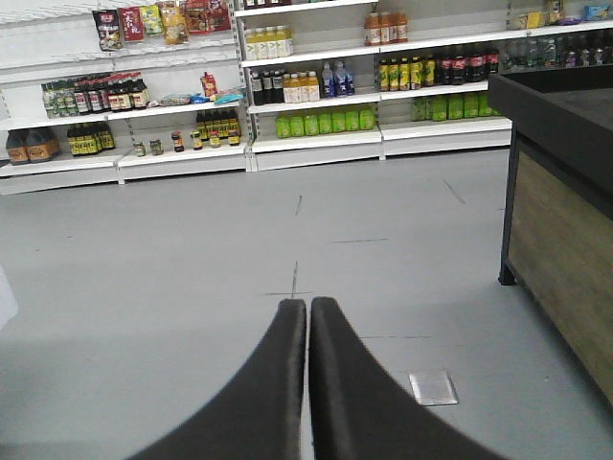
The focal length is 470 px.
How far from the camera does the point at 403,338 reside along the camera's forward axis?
5.064ft

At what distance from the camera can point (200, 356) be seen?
5.115 feet

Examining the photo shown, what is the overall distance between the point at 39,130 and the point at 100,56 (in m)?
0.721

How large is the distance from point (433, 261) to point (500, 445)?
887 millimetres

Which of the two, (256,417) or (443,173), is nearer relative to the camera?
(256,417)

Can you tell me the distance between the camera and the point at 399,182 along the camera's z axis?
9.238 ft

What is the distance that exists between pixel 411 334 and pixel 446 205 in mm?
1074

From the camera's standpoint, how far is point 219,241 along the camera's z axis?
234.2 centimetres

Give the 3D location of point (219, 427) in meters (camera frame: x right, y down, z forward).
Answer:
(-0.011, 0.029, 0.065)

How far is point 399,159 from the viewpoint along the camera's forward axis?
3219 millimetres

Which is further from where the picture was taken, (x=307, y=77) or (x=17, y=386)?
(x=307, y=77)

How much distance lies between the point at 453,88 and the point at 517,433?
2.425m

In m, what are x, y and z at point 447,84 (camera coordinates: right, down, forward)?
(0.967, -0.883, 3.195)

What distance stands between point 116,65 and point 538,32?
284.8 cm

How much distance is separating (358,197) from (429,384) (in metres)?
1.438

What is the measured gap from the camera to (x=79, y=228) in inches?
105.70

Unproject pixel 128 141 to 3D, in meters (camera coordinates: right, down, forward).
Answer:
(-1.345, -0.575, 3.665)

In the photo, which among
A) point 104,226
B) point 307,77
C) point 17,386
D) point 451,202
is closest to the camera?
point 17,386

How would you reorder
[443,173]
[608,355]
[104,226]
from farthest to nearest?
[443,173] → [104,226] → [608,355]

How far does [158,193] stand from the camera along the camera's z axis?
122.16 inches

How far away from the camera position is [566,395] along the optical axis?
127.0 cm

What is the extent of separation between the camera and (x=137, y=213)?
9.207 feet

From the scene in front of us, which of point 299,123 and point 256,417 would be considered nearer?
point 256,417
